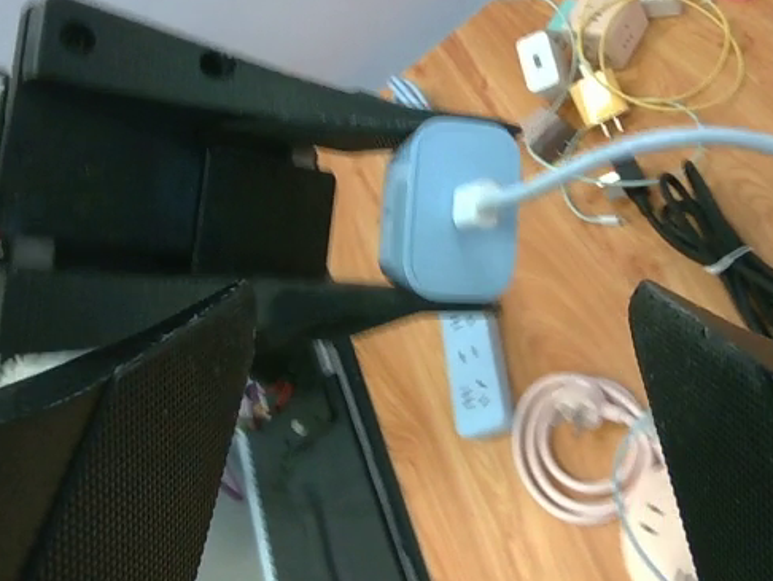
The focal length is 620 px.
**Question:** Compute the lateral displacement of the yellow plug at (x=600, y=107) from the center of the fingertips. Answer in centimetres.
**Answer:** right by 13.6 centimetres

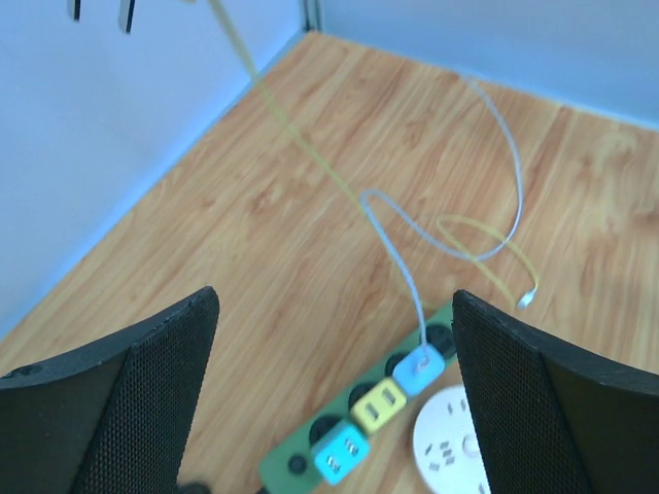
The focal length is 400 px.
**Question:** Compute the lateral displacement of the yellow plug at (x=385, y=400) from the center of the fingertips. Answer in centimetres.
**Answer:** right by 4.0 centimetres

